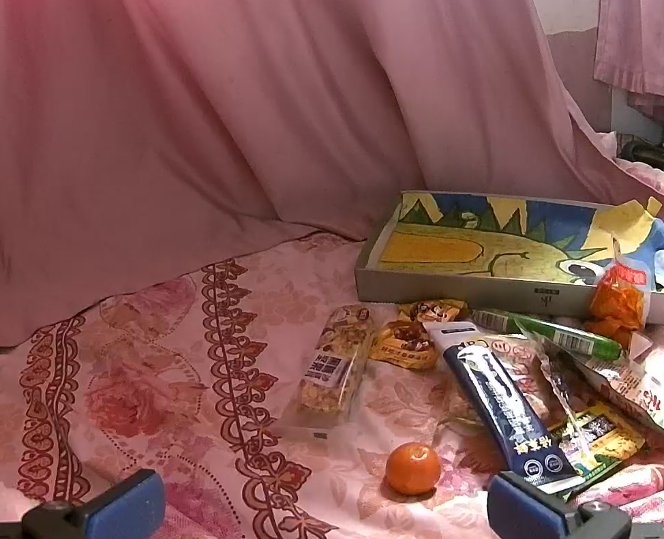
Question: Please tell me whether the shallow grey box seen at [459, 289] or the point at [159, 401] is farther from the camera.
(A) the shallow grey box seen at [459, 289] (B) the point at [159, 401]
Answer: A

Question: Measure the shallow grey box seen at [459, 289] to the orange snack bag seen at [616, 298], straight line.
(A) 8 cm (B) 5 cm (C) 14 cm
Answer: C

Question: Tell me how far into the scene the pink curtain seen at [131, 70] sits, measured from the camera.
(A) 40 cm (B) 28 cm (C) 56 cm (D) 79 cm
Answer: C

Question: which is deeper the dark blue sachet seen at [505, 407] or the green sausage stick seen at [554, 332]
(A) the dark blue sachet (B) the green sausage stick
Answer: B

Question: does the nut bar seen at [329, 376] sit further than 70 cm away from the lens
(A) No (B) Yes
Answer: A

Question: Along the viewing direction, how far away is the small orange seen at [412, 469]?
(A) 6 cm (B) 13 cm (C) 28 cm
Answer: C

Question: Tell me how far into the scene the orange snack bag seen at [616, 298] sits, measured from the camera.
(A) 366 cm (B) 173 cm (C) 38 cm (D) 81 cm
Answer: C

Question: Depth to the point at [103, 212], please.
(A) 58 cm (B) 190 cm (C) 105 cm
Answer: A

